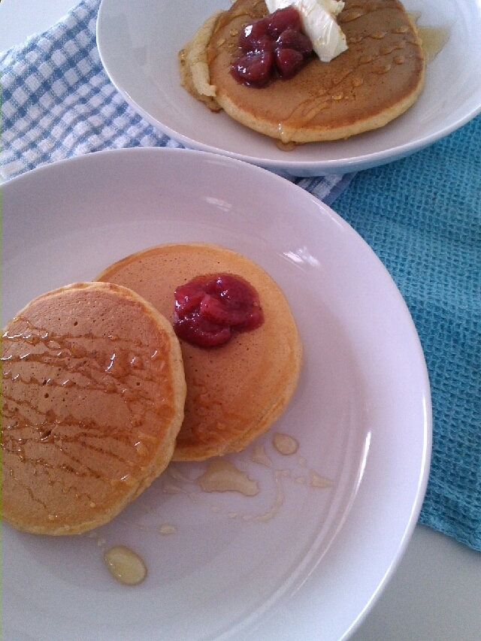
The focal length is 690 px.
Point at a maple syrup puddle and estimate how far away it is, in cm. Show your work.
Pixel: (226, 479)
Endpoints: (201, 474), (258, 486)
Apparent span = √((258 − 201)² + (486 − 474)²) = 58 px
Actual span ≈ 2.7 cm
Distance from the camera = focal length × actual span ÷ apparent span = 690 × 2.7 ÷ 58 = 32.1 cm
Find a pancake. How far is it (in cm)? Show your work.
Pixel: (226, 369)
Endpoints: (178, 244), (258, 435)
Apparent span = √((258 − 178)² + (435 − 244)²) = 207 px
Actual span ≈ 10.0 cm
Distance from the camera = focal length × actual span ÷ apparent span = 690 × 10.0 ÷ 207 = 33.3 cm
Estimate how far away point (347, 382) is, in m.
0.34
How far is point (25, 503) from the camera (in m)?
0.30
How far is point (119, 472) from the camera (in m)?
0.30
